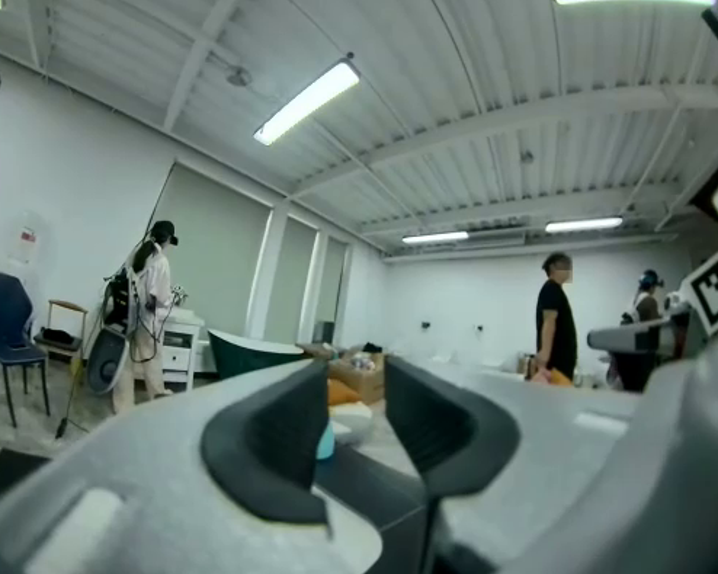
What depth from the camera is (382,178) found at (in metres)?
2.661

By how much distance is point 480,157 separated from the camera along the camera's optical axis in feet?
6.556

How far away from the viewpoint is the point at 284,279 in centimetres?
334.8

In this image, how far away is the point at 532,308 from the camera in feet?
11.974

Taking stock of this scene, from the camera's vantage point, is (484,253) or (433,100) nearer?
(433,100)

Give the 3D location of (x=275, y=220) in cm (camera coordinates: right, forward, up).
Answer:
(-126.2, 306.0, 98.6)

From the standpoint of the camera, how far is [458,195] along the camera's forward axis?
2.831m

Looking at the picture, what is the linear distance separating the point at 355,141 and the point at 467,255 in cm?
319.3

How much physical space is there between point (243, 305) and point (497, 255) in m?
4.551

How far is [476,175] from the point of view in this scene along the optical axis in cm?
232.4

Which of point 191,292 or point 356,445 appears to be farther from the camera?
point 191,292

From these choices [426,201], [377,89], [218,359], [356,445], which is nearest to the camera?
[377,89]

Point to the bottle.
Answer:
[326, 442]

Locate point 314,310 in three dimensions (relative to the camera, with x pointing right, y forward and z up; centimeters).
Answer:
(-74.1, 369.4, -40.2)

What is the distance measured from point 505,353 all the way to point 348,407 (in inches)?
132.52

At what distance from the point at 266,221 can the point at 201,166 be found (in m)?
1.218

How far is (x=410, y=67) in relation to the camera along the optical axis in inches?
43.73

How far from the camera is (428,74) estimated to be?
115.3 centimetres
